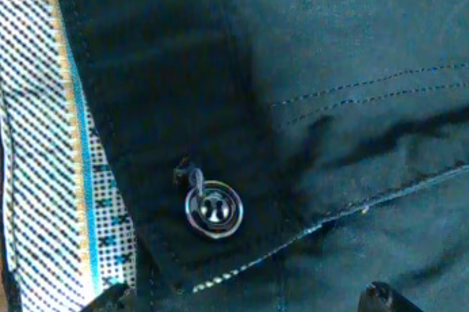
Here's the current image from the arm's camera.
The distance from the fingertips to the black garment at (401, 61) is 0.098 m.
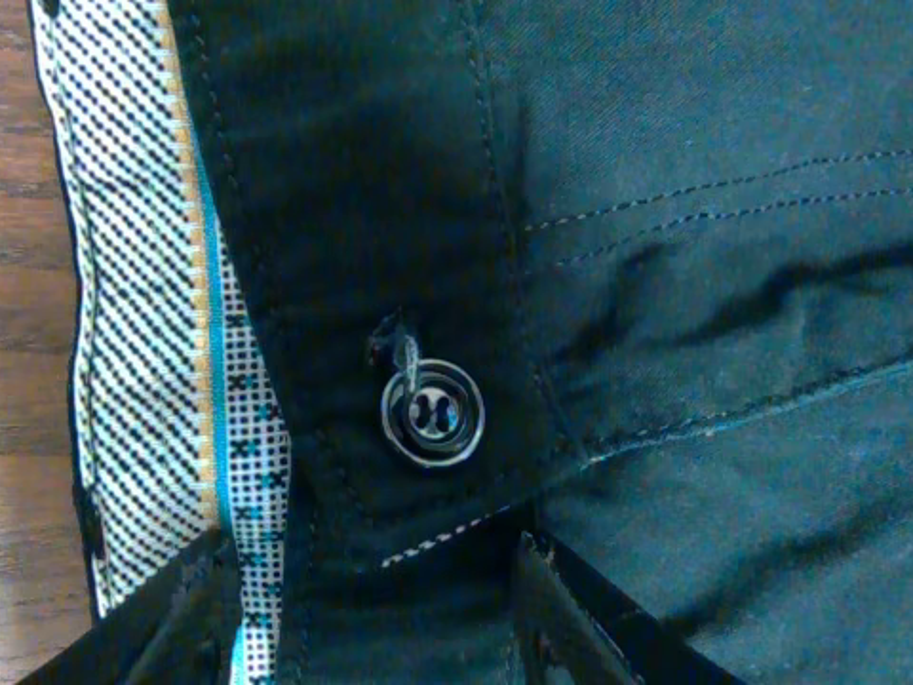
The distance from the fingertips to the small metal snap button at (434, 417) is 0.025 m.
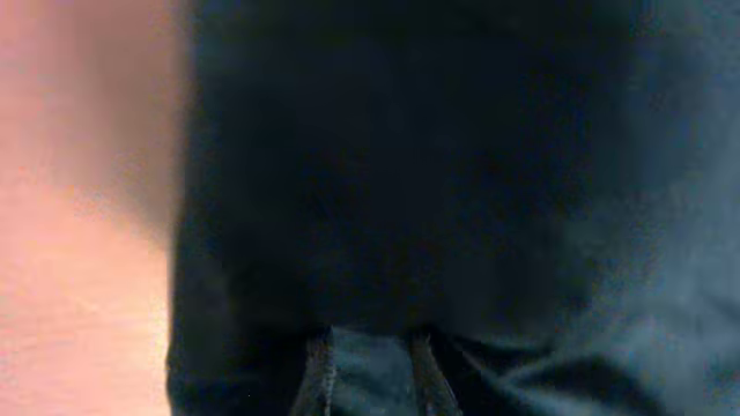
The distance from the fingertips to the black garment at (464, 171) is 0.048 m.
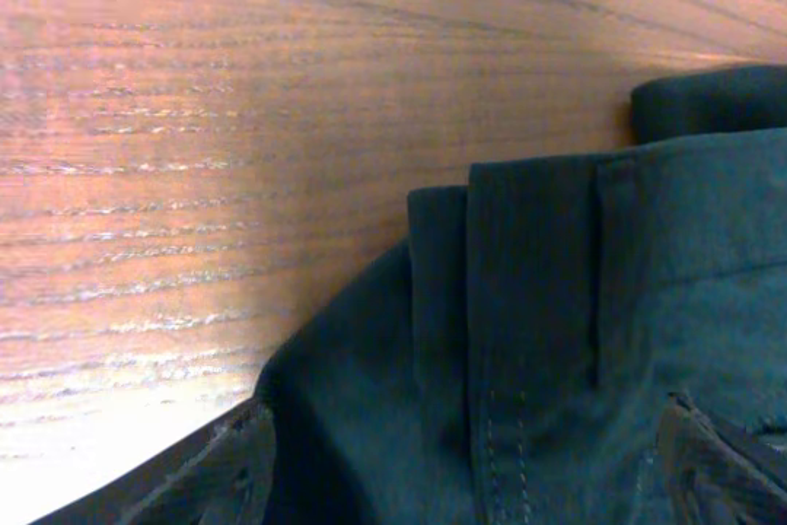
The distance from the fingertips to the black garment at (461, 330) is 0.027 m.
